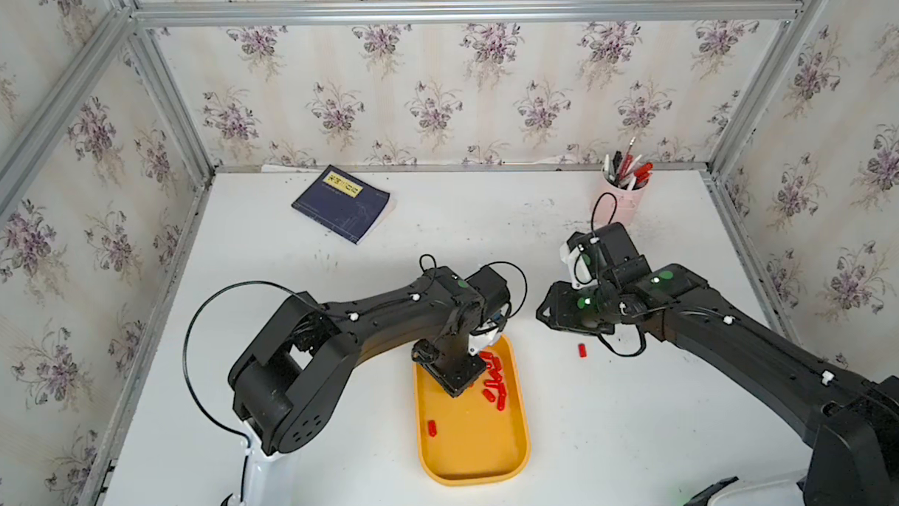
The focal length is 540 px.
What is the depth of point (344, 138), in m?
1.212
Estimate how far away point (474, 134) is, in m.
1.198
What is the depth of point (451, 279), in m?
0.693
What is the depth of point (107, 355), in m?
0.929
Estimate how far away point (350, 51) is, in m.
1.053
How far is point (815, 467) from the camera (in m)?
0.449
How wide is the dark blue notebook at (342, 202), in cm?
12.8
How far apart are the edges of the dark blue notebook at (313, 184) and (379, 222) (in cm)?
18.3
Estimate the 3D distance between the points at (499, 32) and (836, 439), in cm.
83.4
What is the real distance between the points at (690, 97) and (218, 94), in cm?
98.8
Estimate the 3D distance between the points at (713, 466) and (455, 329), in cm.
51.1
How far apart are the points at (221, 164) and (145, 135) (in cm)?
22.2
